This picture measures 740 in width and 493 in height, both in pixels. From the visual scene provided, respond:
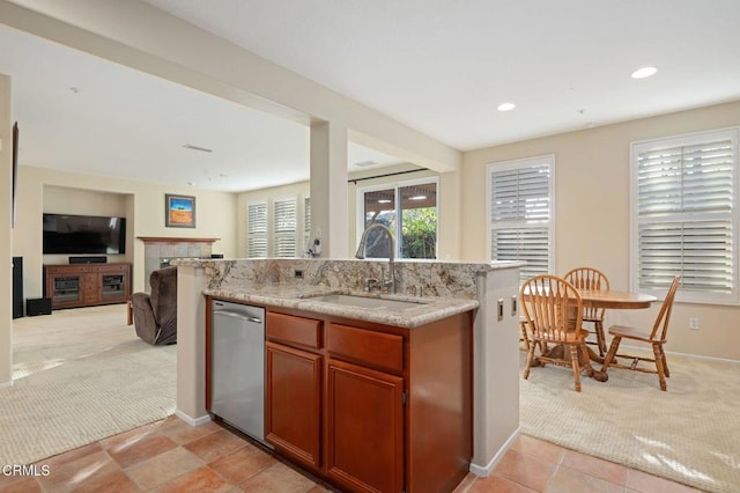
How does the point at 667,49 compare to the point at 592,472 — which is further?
the point at 667,49

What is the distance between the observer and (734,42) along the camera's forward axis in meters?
2.83

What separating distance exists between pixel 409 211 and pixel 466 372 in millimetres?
4964

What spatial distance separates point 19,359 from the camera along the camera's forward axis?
13.2 ft

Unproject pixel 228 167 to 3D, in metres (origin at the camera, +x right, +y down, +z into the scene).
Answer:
(-2.61, -1.46, 7.05)

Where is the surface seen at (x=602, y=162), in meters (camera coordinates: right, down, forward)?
(2.86, -1.03, 4.69)

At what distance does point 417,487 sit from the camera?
1.61m

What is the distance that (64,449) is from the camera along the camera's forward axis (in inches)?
89.0

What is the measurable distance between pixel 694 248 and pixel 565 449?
321 cm

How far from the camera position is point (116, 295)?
7949 millimetres

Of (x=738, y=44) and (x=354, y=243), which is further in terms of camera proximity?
(x=354, y=243)

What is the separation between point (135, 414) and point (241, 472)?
1.19m

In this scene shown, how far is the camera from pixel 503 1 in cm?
238

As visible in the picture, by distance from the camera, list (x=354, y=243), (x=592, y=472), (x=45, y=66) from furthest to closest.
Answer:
(x=354, y=243)
(x=45, y=66)
(x=592, y=472)

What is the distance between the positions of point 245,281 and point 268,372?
90 centimetres

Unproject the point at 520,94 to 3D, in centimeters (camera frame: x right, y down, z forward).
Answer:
(150, -151, 379)

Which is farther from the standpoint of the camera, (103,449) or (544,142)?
(544,142)

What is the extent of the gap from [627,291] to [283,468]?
4.34m

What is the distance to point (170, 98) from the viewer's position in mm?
3867

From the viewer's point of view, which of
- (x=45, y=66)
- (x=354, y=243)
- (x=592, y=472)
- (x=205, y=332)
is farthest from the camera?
(x=354, y=243)

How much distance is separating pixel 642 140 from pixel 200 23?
4.70 meters

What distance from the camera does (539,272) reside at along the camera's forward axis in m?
5.21

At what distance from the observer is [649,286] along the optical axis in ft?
14.4
